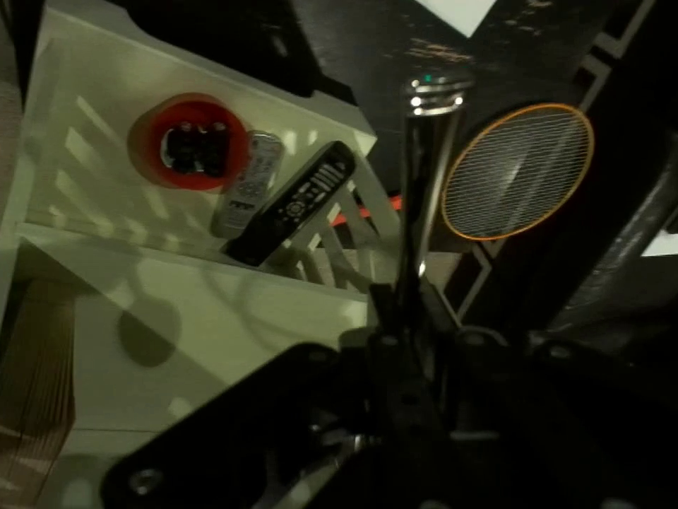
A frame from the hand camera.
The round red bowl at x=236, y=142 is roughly 12 cm across.
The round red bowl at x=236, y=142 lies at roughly 62 cm from the camera.
